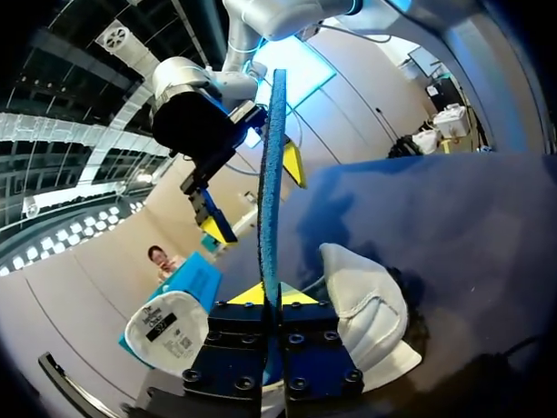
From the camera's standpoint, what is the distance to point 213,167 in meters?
0.21

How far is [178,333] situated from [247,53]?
656 millimetres

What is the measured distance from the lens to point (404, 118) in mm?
1930

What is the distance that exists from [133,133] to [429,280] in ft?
19.91

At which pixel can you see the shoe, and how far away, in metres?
(366, 315), 0.086 metres

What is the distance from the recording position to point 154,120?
0.14 m

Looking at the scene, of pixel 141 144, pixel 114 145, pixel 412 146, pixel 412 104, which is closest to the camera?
pixel 412 146

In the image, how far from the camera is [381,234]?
0.26 metres

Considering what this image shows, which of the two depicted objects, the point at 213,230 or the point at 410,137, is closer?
the point at 213,230

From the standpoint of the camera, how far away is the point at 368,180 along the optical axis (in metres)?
0.44

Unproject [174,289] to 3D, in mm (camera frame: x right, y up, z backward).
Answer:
(-269, -208, -413)

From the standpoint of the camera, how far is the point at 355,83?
1836mm

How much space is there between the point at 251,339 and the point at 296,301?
0.103ft

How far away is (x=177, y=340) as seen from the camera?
0.12 m

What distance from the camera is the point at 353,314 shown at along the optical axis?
8.6 centimetres

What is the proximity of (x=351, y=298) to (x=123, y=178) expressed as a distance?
759.7 cm

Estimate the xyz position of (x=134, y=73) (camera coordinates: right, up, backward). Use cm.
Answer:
(-308.8, 297.5, -247.2)

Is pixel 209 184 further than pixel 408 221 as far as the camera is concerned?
Yes

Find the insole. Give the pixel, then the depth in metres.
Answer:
[272, 168], 0.076 metres
